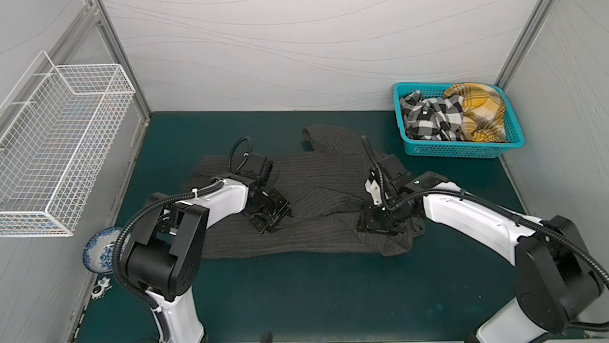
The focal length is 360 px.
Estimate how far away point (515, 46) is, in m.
1.08
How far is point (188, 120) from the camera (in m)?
1.25
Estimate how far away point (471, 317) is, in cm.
82.0
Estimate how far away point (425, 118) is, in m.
1.10
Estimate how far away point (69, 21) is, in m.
0.89
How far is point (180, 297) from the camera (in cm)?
50.2
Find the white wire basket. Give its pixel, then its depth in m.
(43, 151), 0.720 m
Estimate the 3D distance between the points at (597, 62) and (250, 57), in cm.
88.7
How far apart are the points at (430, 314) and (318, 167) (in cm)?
48.1
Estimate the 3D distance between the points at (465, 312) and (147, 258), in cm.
71.7
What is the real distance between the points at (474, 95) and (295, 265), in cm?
73.9
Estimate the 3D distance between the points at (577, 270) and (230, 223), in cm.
75.3
